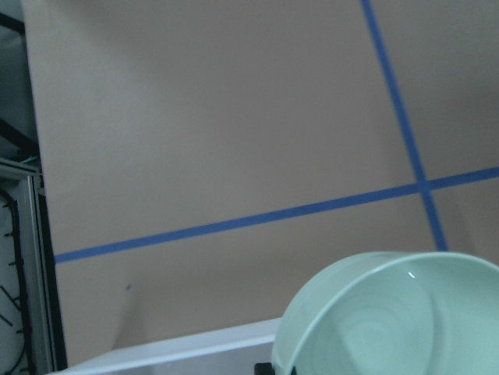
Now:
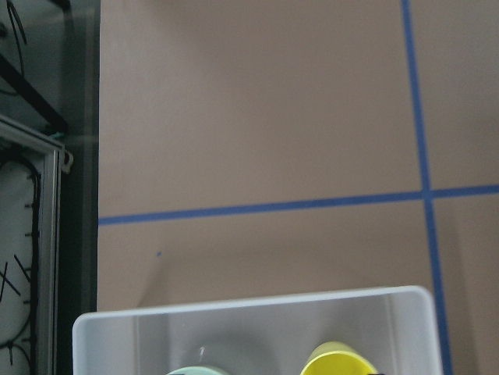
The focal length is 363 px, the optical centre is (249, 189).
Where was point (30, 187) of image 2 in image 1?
[7, 215]
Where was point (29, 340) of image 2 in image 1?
[27, 369]
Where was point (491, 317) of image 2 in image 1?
hidden
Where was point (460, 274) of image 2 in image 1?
hidden
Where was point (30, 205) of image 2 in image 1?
[9, 234]
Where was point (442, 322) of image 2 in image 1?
hidden
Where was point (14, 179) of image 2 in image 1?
out of view
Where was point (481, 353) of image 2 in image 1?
out of view
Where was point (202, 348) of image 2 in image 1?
out of view
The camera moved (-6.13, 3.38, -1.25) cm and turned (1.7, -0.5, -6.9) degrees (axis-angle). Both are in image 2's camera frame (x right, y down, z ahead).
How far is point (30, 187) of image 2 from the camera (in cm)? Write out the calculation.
Same point in image 1: (7, 215)
Lens distortion: small
Corrected for the turn = (7, 215) rotated by (-1.7, 0.5, 6.9) degrees = (9, 197)
Parallax in x = 9 - 30 = -21 px
Pixels from centre = 9 - 249 = -240 px
Depth = (focal length * move right - pixels from centre * move ahead) / parallax = (363 * (-6.13) - (-240) * (-1.25)) / (-21) = (-2225.19 - 300) / (-21) = -2525.19 / (-21) = 120.2 cm
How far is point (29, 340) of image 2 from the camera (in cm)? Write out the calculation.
Same point in image 1: (27, 369)
Lens distortion: small
Corrected for the turn = (27, 369) rotated by (-1.7, 0.5, 6.9) degrees = (7, 353)
Parallax in x = 7 - 29 = -22 px
Pixels from centre = 7 - 249 = -242 px
Depth = (focal length * move right - pixels from centre * move ahead) / parallax = (363 * (-6.13) - (-242) * (-1.25)) / (-22) = (-2225.19 - 302.5) / (-22) = -2527.69 / (-22) = 114.9 cm
